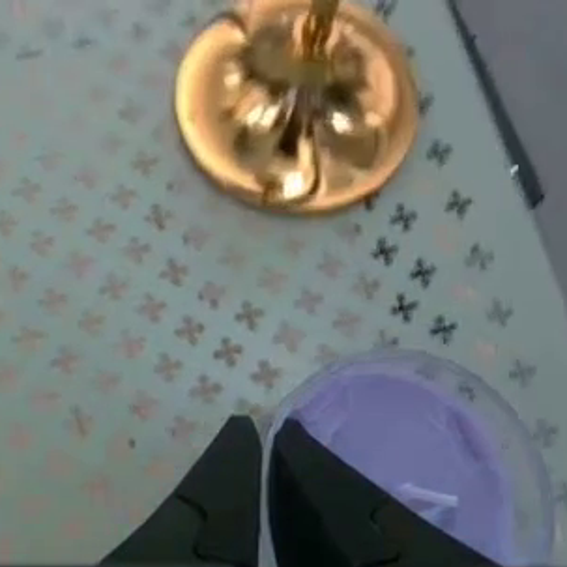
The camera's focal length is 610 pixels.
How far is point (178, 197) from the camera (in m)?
0.154
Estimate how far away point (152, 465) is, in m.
0.136
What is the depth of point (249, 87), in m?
0.156
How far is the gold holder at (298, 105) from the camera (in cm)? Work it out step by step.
Actual span ≈ 6.4 cm
Opposite edges: (176, 106), (418, 106)
Apparent span = 418 - 176 = 242 px
Depth = focal length × actual span / apparent span = 610 × 6.4 / 242 = 16.1 cm
